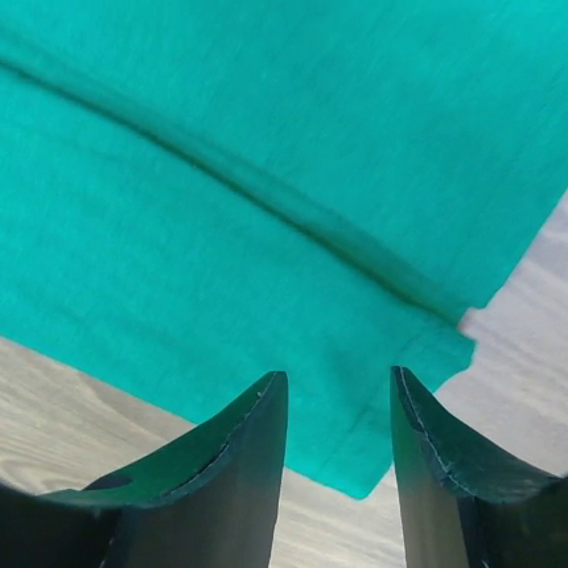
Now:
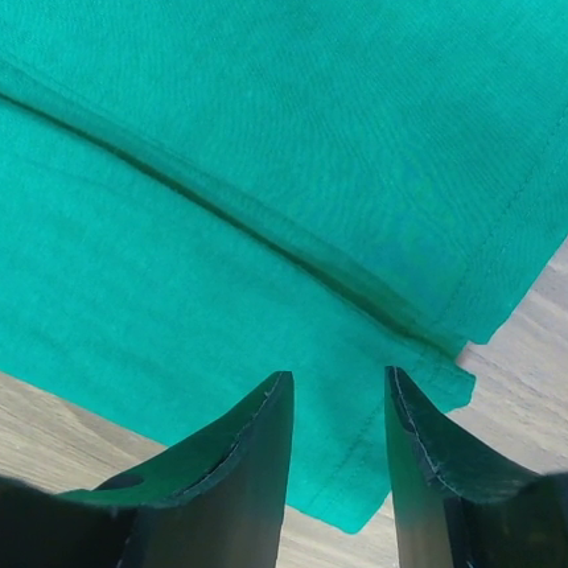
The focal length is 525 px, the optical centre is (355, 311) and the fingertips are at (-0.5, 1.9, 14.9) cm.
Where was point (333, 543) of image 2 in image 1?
[341, 515]
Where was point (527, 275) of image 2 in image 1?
[521, 243]
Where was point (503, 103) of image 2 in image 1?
[497, 80]
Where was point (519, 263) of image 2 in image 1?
[513, 231]
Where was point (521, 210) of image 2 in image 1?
[514, 180]
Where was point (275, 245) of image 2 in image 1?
[287, 217]
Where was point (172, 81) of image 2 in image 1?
[193, 63]
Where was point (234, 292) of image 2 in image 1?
[248, 265]
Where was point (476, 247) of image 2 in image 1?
[473, 216]
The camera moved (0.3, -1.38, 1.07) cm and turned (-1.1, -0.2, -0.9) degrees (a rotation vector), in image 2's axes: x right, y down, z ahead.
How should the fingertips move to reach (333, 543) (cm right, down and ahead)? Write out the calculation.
Match in image 1: (341, 515)
Lens distortion: small
Without the rotation = (341, 515) rotated by (1.1, 0.2, 0.9) degrees = (340, 503)
Disparity in y = 503 - 543 = -40 px
Pixels from centre = 503 - 311 = 192 px
Depth = (focal length × move down - pixels from centre × move ahead) / disparity = (525 × (-1.38) - 192 × 1.07) / (-40) = (-724.5 - 205.44) / (-40) = -929.94 / (-40) = 23.2 cm
Right of the camera = (x - centre x) × depth / focal length = (333 - 355) × 23.2 / 525 = -1.0 cm
Down from the camera = (y - centre y) × depth / focal length = (543 - 311) × 23.2 / 525 = 10.3 cm
From the fingertips = (right, down, depth) - fingertips = (-1.0, 10.3, 23.2) - (-0.5, 1.9, 14.9) = (-0.5, 8.4, 8.3) cm
Between the fingers? no
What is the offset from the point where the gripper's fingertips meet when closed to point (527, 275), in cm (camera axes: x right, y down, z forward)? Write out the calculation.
Match in image 1: (521, 243)
Lens distortion: small
Without the rotation = (521, 243) rotated by (1.1, 0.2, 0.9) degrees = (525, 235)
Disparity in y = 235 - 275 = -40 px
Pixels from centre = 235 - 311 = -76 px
Depth = (focal length × move down - pixels from centre × move ahead) / disparity = (525 × (-1.38) - (-76) × 1.07) / (-40) = (-724.5 - (-81.32)) / (-40) = -643.18 / (-40) = 16.1 cm
Right of the camera = (x - centre x) × depth / focal length = (527 - 355) × 16.1 / 525 = 5.3 cm
Down from the camera = (y - centre y) × depth / focal length = (275 - 311) × 16.1 / 525 = -1.1 cm
From the fingertips = (right, down, depth) - fingertips = (5.3, -1.1, 16.1) - (-0.5, 1.9, 14.9) = (5.8, -3.0, 1.2) cm
Between the fingers? no
